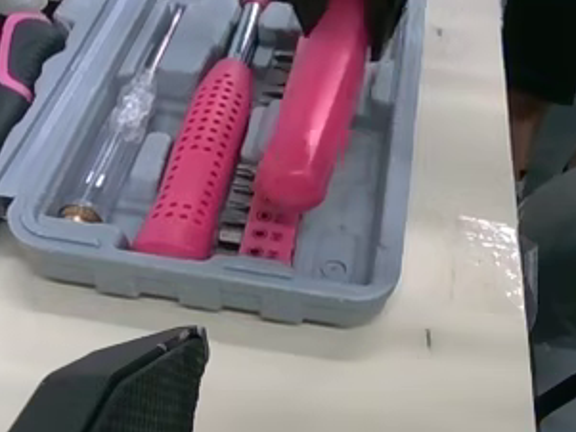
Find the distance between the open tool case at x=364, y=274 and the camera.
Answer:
Approx. 9.5 inches.
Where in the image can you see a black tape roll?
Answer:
No black tape roll visible.
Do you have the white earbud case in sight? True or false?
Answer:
False.
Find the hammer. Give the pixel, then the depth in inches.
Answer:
x=201, y=140, 10.5 inches
